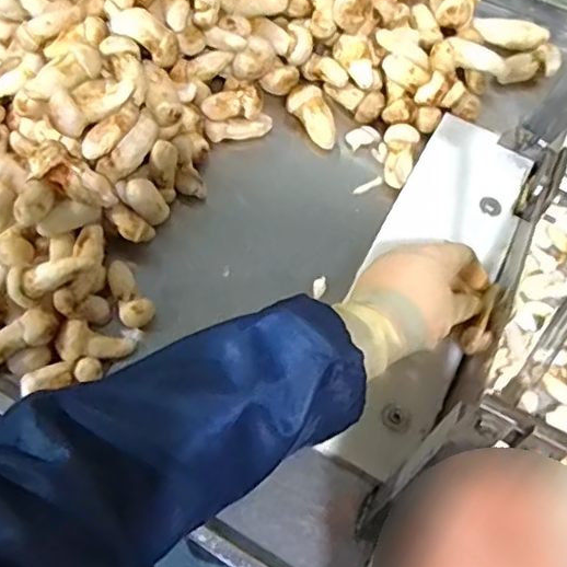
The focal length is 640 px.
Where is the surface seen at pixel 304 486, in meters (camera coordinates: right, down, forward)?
(0.013, 0.147, 0.496)

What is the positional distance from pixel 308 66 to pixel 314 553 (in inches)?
16.40

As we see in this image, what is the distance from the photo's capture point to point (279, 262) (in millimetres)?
562

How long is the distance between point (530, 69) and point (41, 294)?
48.3cm

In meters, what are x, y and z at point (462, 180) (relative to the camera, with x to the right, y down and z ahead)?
(0.152, -0.091, 0.574)

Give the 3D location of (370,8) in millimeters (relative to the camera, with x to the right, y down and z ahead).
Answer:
(78, -250, 576)

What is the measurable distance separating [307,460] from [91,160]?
0.948 ft

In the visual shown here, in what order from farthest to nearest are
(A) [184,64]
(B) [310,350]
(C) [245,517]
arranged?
(A) [184,64] → (C) [245,517] → (B) [310,350]

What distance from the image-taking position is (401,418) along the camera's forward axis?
505 millimetres

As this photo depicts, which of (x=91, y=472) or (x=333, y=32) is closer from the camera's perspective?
(x=91, y=472)

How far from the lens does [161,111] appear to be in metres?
0.514

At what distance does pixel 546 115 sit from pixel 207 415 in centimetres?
40.1

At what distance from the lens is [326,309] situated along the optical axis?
417 millimetres

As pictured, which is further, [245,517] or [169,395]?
[245,517]

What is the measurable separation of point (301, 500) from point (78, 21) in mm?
427

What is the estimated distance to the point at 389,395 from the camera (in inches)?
20.09

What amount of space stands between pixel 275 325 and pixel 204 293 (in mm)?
170

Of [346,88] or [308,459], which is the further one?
[346,88]

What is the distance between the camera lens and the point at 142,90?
0.505 meters

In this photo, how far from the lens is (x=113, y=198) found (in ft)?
1.657

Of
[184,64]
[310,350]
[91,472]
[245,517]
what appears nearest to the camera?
[91,472]

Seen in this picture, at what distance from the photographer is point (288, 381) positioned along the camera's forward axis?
0.382m

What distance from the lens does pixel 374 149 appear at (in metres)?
0.598
